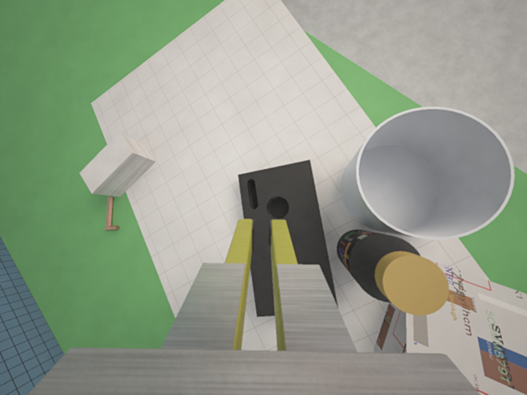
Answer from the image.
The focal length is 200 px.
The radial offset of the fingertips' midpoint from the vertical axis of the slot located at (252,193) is 5 cm.
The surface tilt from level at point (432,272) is 0 deg.
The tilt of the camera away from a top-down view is 14 deg.
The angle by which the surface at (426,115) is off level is 90 deg.
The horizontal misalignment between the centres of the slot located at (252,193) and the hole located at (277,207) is 3 cm.
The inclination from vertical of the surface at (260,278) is 90 deg.
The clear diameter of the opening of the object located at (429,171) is 9 cm.
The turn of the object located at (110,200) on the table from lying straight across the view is 89 deg.
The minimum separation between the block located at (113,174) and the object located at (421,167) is 25 cm.
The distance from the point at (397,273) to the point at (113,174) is 31 cm.
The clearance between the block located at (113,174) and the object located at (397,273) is 27 cm.
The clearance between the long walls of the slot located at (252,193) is 1 cm.
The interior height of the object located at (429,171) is 7 cm.
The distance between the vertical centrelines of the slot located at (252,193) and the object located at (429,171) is 15 cm.
